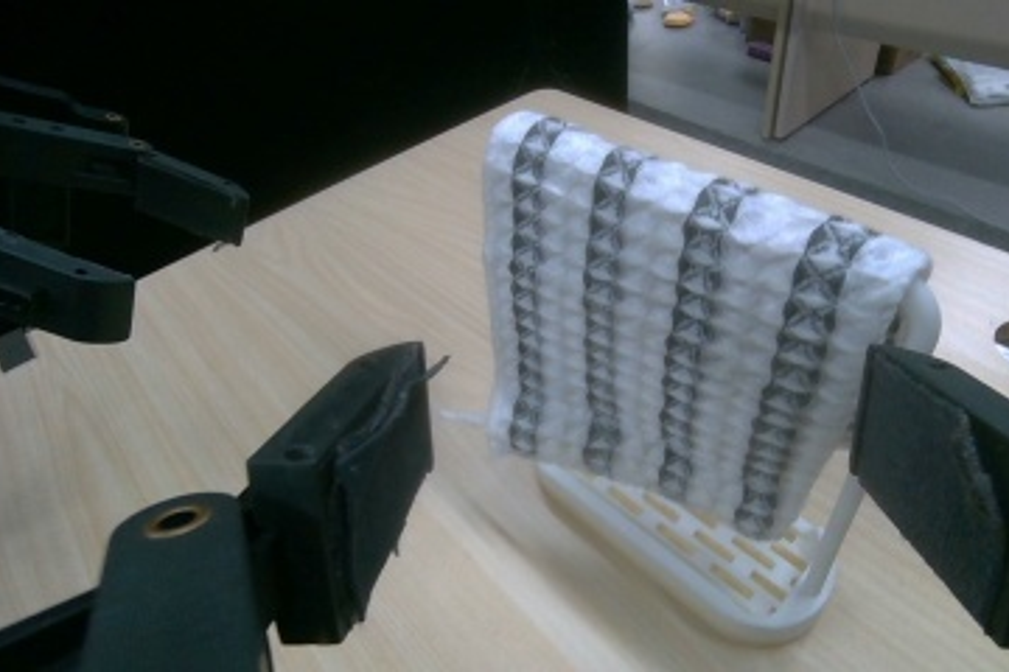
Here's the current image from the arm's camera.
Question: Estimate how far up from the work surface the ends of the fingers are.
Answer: I'd estimate 20.3 centimeters.

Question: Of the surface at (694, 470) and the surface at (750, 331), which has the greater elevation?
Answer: It's the surface at (750, 331).

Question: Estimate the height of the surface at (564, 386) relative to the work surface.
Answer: Its height is 9.9 centimeters.

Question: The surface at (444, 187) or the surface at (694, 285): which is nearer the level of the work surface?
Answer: It's the surface at (444, 187).

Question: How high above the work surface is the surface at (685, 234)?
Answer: It's 18.6 centimeters up.

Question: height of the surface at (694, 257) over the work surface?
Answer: It's 18.1 centimeters up.

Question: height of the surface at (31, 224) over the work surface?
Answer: It's 17.5 centimeters up.

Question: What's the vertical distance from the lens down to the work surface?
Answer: The camera is at 29.0 centimeters.

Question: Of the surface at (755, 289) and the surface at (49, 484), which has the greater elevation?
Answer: The surface at (755, 289) is higher.

